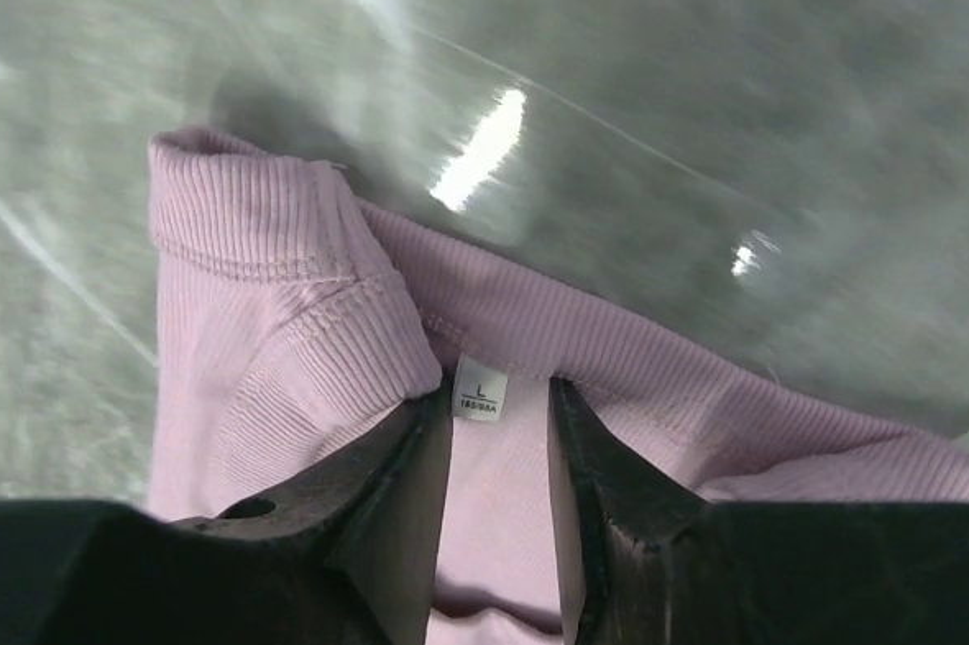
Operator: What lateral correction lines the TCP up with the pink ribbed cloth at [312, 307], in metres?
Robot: 0.038 metres to the left.
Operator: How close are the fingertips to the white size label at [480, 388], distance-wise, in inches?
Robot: Approximately 0.2 inches.
